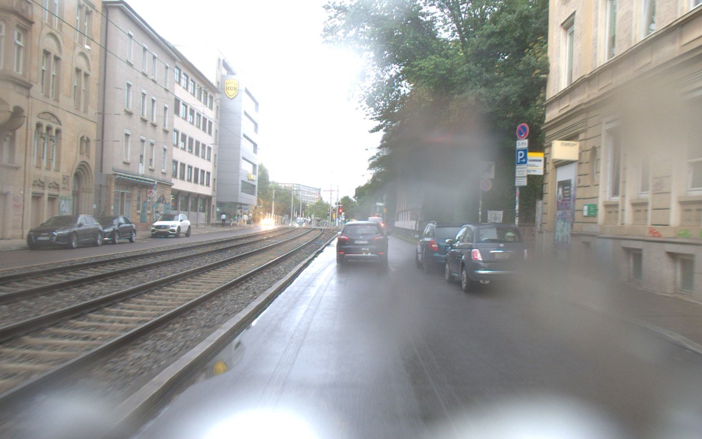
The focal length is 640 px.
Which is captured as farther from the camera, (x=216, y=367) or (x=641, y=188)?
(x=641, y=188)

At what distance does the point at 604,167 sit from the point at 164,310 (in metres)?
11.9

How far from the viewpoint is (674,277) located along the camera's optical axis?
506 inches

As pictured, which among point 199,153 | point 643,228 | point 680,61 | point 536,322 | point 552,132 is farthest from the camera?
point 199,153

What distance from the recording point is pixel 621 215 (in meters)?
15.6

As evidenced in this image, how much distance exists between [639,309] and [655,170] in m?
4.70

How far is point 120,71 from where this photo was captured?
4420 centimetres

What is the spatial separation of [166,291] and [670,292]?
10.2 meters

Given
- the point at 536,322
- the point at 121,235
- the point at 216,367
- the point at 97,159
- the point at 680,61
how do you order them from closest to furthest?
1. the point at 216,367
2. the point at 536,322
3. the point at 680,61
4. the point at 121,235
5. the point at 97,159

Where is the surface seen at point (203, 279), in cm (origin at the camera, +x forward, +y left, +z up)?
(1622, 369, -143)

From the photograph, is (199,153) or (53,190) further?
(199,153)

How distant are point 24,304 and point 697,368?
32.6 ft

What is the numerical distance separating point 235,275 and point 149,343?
371 inches

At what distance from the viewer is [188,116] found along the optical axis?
230 ft

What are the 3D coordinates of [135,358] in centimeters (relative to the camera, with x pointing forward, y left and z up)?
(710, 235, -145)

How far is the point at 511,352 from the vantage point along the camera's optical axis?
304 inches

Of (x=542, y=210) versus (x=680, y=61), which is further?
(x=542, y=210)

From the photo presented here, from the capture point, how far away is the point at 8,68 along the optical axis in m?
28.8

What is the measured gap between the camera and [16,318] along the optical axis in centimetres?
939

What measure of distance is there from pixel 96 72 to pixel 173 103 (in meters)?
17.4

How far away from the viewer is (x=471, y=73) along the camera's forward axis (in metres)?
23.2

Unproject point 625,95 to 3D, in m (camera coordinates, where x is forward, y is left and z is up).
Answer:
(15.46, -6.66, 2.86)

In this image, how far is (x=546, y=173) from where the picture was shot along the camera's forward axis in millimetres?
21429
